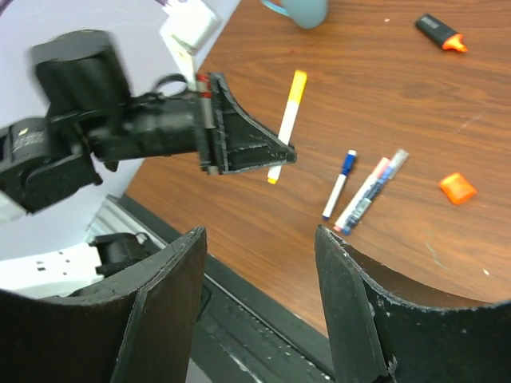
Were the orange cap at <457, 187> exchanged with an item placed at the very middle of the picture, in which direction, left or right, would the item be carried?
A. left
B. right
B
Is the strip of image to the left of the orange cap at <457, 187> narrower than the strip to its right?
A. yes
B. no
B
